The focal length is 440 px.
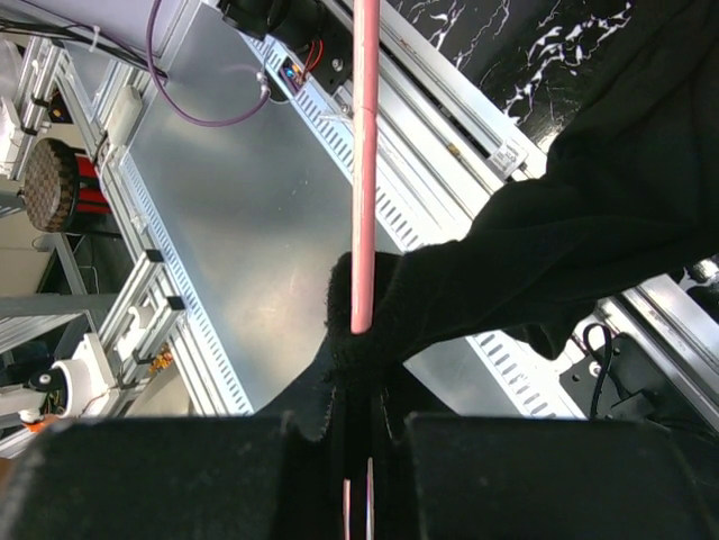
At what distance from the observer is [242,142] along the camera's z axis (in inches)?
25.91

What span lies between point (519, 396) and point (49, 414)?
2.835 ft

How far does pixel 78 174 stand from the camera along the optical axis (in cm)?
144.0

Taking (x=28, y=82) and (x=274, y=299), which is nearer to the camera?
(x=274, y=299)

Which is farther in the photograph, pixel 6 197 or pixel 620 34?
pixel 6 197

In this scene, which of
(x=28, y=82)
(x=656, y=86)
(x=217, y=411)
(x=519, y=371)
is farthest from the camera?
(x=28, y=82)

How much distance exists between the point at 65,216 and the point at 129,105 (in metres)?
0.870

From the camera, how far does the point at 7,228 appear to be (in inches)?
104.61

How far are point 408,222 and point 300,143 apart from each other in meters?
0.202

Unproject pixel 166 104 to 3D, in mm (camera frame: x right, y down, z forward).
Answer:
(-352, -304, 779)

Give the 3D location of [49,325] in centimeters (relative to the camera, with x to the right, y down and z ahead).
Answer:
(-155.5, 25.2, 215.5)

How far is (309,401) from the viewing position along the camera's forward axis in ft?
0.276

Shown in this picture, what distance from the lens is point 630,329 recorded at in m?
0.368

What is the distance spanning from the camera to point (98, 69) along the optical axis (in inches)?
36.99

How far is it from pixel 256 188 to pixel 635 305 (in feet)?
1.618

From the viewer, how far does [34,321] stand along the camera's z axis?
2.063 m

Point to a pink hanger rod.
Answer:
(365, 169)

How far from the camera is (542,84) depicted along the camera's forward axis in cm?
40.8
